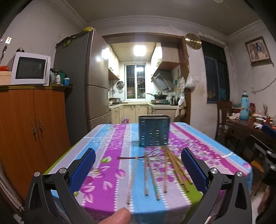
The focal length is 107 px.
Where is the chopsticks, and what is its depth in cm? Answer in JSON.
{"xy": [153, 178], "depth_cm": 27.2}
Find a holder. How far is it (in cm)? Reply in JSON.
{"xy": [154, 131], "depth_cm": 46.6}
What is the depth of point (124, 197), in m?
0.203
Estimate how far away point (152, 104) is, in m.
2.461
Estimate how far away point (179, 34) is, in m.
1.382
